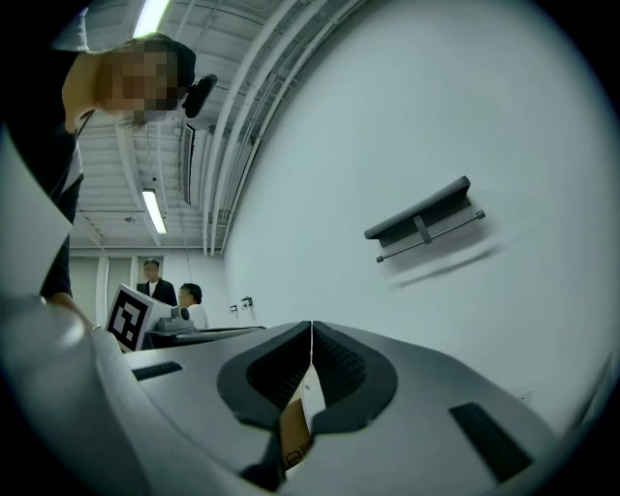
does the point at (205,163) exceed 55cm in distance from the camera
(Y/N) Y.
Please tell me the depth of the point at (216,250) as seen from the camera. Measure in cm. 343.4cm.
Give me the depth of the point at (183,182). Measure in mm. 1554mm.
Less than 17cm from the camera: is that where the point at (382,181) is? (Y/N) N.
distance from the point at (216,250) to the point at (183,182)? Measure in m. 2.229m.
